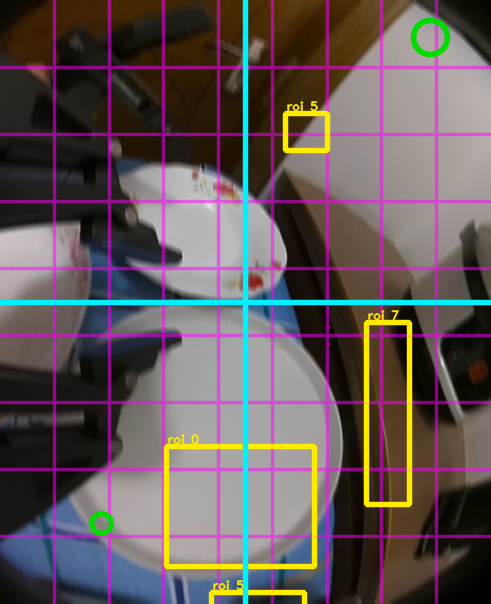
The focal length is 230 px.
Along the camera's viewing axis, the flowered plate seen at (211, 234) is 229 mm out.
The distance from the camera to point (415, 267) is 453 mm.
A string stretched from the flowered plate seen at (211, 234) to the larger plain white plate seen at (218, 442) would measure 186 mm.
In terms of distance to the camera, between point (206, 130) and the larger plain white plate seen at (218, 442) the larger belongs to point (206, 130).
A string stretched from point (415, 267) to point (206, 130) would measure 618 mm.
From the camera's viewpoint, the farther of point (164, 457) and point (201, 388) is point (201, 388).
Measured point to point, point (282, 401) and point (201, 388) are 63 mm apart.
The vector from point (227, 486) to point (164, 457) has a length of 43 mm.
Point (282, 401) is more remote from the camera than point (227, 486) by 51 mm.
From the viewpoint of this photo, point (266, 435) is 133 mm away.
